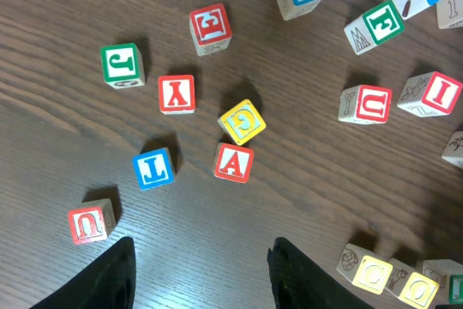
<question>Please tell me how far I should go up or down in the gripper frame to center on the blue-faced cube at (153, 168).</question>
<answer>down: 4.4 centimetres</answer>
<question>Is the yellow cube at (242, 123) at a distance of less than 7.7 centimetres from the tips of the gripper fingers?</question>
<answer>no</answer>
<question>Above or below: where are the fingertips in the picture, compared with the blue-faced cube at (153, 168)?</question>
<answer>below</answer>
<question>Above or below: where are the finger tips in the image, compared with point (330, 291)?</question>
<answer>above</answer>
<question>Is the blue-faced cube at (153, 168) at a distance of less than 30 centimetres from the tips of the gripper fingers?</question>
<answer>yes</answer>
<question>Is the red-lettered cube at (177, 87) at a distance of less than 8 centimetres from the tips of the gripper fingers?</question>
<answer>no</answer>
